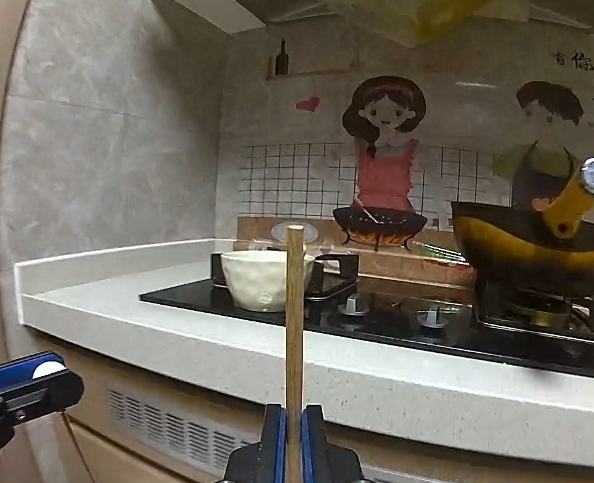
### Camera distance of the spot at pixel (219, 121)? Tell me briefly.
From the viewpoint of this photo, the spot at pixel (219, 121) is 105.1 cm away.

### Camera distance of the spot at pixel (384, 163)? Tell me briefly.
From the viewpoint of this photo, the spot at pixel (384, 163) is 87.7 cm away.

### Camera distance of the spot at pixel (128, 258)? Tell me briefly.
From the viewpoint of this photo, the spot at pixel (128, 258) is 75.7 cm away.

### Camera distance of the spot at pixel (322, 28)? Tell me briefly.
From the viewpoint of this photo, the spot at pixel (322, 28) is 91.6 cm away.

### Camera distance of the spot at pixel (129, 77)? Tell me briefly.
From the viewpoint of this photo, the spot at pixel (129, 77) is 72.3 cm away.

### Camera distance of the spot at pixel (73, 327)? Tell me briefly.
From the viewpoint of this photo, the spot at pixel (73, 327) is 45.2 cm away.

